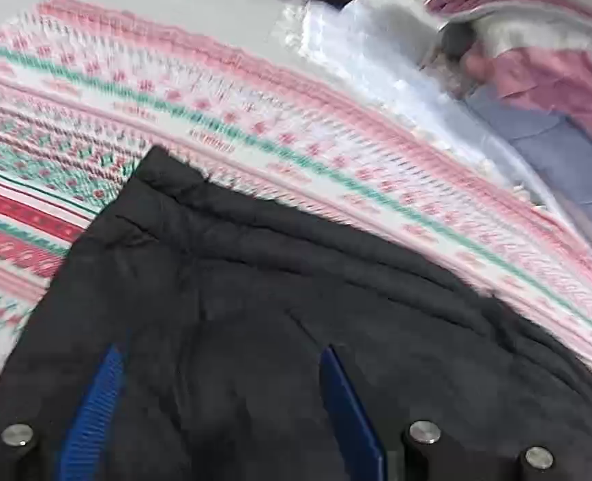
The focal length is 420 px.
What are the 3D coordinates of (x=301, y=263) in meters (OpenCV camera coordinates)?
(0.004, 0.015, 0.276)

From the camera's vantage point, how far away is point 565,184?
0.587 m

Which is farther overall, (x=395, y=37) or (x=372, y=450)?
(x=395, y=37)

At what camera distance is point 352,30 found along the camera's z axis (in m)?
0.651

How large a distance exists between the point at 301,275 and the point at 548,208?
50.9 centimetres

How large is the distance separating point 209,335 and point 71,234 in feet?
0.354

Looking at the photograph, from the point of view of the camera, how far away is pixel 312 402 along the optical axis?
0.705ft

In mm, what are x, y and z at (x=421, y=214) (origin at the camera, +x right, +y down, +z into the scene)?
(124, -26, 403)

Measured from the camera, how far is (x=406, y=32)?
79.3 centimetres

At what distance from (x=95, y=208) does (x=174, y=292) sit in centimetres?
8.3

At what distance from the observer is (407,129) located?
0.501 meters

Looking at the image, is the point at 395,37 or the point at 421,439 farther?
the point at 395,37

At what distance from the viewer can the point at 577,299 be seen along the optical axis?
0.479m

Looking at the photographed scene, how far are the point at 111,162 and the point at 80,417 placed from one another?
238 millimetres

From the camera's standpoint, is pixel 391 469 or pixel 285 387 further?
pixel 285 387

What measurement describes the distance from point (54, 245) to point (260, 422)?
0.521 feet

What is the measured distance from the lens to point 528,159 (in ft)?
1.944

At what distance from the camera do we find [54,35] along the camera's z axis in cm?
34.1

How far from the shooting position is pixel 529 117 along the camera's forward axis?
556mm

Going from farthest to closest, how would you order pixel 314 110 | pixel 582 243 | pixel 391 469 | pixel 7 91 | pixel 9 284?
pixel 582 243 → pixel 314 110 → pixel 7 91 → pixel 9 284 → pixel 391 469

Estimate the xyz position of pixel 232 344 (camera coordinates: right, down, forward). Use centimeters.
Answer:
(-3.4, 5.7, 22.3)

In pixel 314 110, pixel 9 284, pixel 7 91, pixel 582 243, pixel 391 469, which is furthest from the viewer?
pixel 582 243

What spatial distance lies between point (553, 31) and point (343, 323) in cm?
55.4
